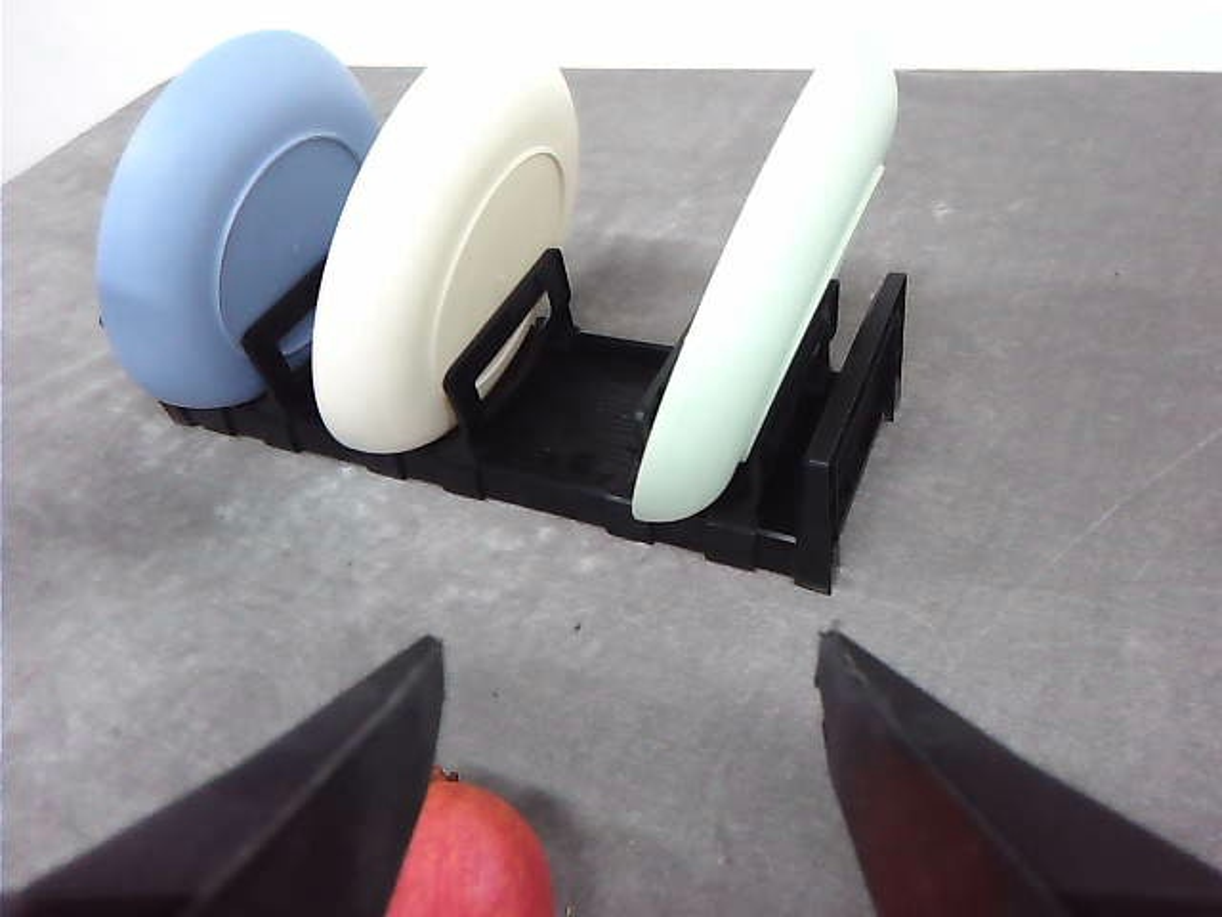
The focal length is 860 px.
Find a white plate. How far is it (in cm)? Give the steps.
Pixel: (449, 258)
Opposite edges: (343, 442), (534, 61)
Size in the image = sqrt((534 - 343)^2 + (442 - 61)^2) = 426 px
True size: about 17.3 cm
Distance from the camera = focal length * true size / size in the image = 860 * 17.3 / 426 = 34.9 cm
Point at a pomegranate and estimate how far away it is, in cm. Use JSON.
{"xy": [468, 856], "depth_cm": 24.4}
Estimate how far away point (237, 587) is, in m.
0.415
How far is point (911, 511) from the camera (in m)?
0.379
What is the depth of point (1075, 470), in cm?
37.9
